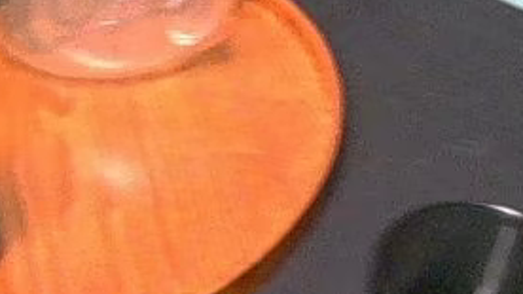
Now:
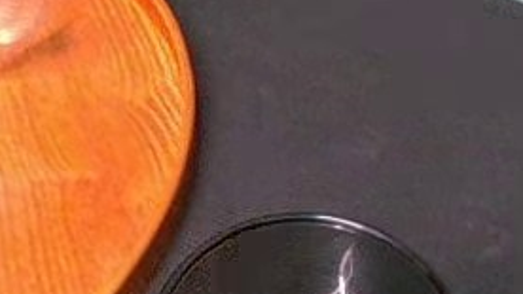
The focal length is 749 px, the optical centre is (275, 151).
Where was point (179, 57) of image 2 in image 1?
[325, 69]
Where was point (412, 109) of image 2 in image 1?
[516, 122]
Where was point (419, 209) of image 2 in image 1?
out of view
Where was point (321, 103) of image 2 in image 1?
[440, 112]
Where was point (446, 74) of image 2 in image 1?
out of view
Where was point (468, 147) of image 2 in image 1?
out of view
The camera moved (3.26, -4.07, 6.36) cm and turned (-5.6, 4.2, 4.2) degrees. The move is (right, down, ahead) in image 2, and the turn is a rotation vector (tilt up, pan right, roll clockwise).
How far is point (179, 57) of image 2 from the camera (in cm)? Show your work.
Same point in image 1: (325, 69)
Lens distortion: small
Without the rotation = (325, 69) rotated by (5.6, -4.2, -4.2) degrees = (261, -7)
Shift in x = 261 − 179 = 82 px
Pixels from centre = 261 − 275 = -14 px
Depth = (focal length × move right − pixels from centre × move ahead) / shift = (749 × 3.26 − (-14) × 6.36) / 82 = (2441.74 − (-89.04)) / 82 = 2530.78 / 82 = 30.9 cm
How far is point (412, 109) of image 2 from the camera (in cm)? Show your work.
Same point in image 1: (516, 122)
Lens distortion: small
Without the rotation = (516, 122) rotated by (5.6, -4.2, -4.2) degrees = (453, 34)
Shift in y = 34 − 109 = -75 px
Pixels from centre = 34 − 151 = -117 px
Depth = (focal length × move down − pixels from centre × move ahead) / shift = (749 × (-4.07) − (-117) × 6.36) / (-75) = (-3048.43 − (-744.12)) / (-75) = -2304.31 / (-75) = 30.7 cm
